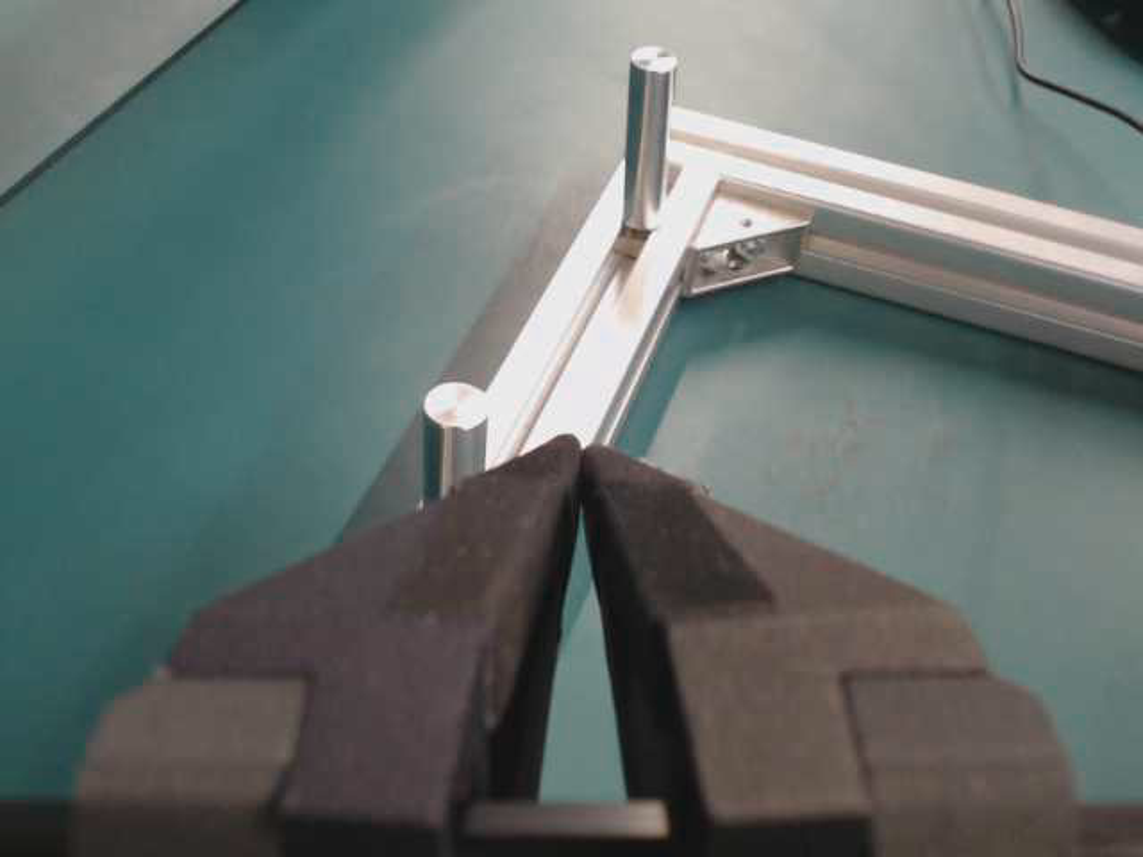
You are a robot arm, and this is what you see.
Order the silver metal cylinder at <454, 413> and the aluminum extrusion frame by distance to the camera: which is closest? The silver metal cylinder is nearer.
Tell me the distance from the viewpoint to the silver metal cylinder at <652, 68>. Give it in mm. 311 mm, roughly.
